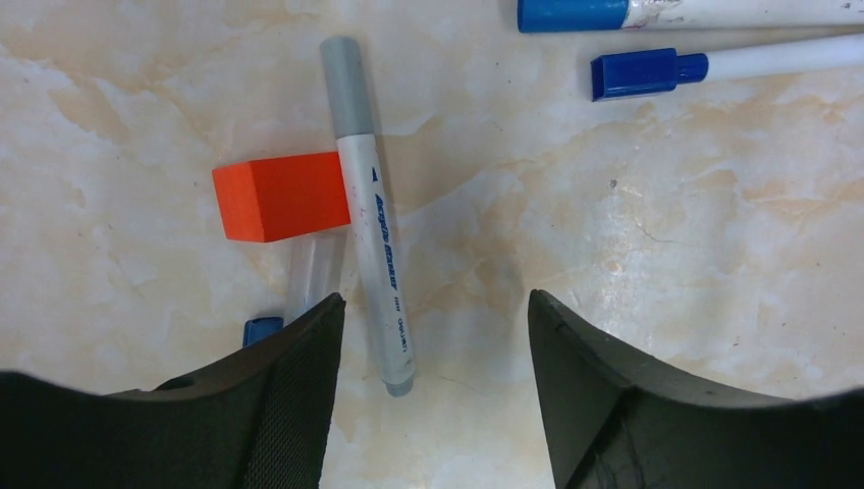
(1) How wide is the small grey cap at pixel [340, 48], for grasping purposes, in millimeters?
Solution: 12 mm
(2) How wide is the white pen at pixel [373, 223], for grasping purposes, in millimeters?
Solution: 13 mm
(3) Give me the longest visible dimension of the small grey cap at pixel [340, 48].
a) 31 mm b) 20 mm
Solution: a) 31 mm
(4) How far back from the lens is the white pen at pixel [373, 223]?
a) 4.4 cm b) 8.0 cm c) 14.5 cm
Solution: c) 14.5 cm
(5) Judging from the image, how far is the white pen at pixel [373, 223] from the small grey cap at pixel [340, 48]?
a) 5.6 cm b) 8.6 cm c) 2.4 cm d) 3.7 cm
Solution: a) 5.6 cm
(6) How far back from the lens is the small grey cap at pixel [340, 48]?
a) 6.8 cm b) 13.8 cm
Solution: b) 13.8 cm
